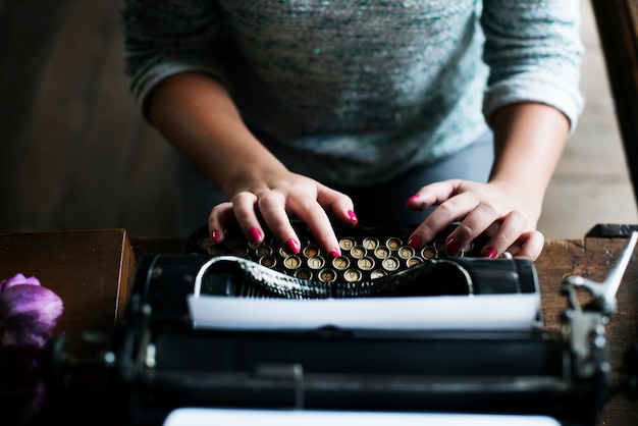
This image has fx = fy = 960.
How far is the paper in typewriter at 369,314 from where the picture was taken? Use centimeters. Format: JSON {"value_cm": 58.6}
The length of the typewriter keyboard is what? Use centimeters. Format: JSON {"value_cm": 21.8}
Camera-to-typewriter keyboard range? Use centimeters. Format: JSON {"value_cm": 70.6}
